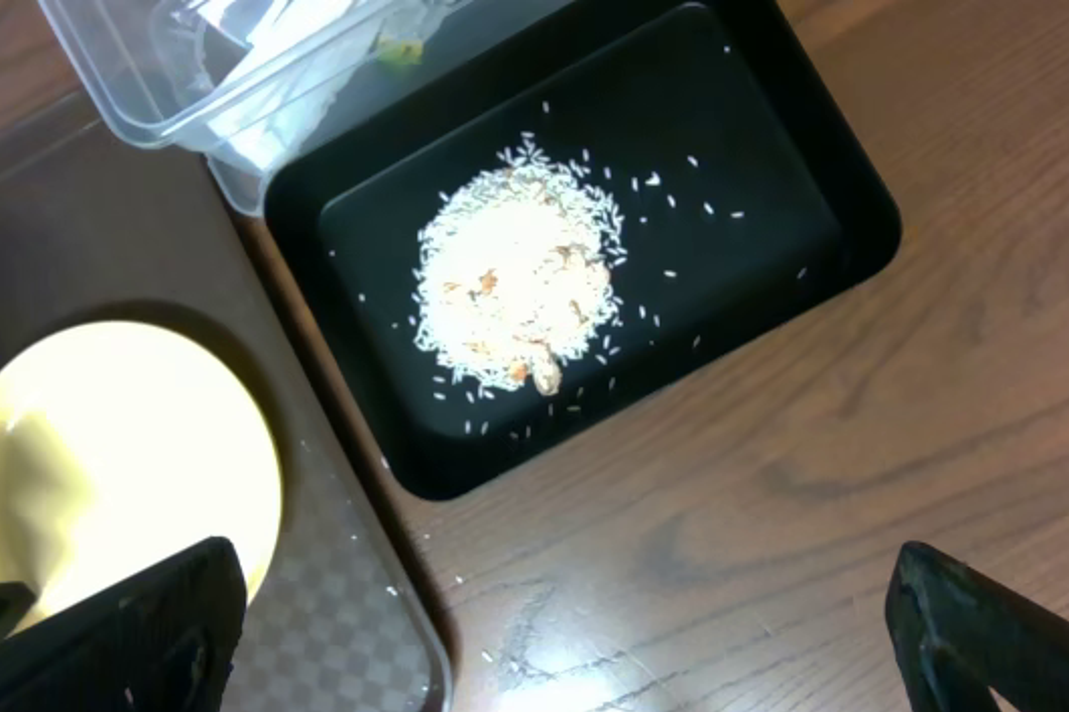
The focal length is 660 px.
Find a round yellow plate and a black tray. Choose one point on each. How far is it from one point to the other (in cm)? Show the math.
Round yellow plate: pixel (111, 466), depth: about 36.2 cm
Black tray: pixel (672, 81), depth: about 35.1 cm
Difference across the image: about 37.4 cm
Depth difference = 36.2 - 35.1 = 1.1 cm
Total distance = sqrt(difference across the image^2 + depth difference^2) = sqrt(37.4^2 + 1.1^2) = 37.4 cm
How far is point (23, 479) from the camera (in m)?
0.365
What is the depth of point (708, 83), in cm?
34.9
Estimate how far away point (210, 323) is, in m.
0.364
